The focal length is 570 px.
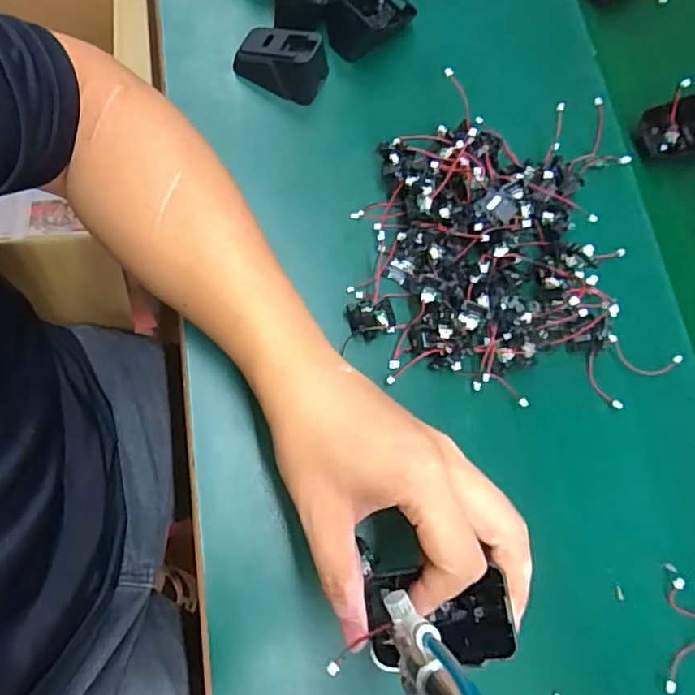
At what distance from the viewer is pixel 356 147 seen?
1.405ft

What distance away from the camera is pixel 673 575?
1.348 ft

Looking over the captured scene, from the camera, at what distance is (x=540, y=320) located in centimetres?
40.6

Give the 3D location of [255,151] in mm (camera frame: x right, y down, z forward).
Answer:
(-73, -153, 424)

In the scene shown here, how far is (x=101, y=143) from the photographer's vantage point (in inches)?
12.32

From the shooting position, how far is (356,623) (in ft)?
0.997

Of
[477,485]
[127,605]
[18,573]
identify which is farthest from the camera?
[127,605]

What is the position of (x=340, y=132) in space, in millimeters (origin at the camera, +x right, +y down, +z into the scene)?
(-8, -165, 429)

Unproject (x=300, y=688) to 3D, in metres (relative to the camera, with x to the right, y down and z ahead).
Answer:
(-0.034, 0.197, 0.363)

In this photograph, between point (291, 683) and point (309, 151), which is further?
point (309, 151)

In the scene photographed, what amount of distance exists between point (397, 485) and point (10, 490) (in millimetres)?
244

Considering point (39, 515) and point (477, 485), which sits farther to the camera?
point (39, 515)

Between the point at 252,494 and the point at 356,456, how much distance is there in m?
0.109

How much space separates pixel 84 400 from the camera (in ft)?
1.516

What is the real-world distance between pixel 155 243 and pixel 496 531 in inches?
9.32

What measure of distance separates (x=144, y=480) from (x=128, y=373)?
103mm

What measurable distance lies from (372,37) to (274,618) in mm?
409

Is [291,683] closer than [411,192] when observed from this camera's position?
Yes

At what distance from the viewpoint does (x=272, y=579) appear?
1.206ft

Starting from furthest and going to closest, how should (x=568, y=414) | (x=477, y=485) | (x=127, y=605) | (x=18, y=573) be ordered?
(x=127, y=605) → (x=568, y=414) → (x=18, y=573) → (x=477, y=485)

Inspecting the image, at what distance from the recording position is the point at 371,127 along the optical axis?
0.433 meters

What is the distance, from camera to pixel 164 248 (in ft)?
1.052
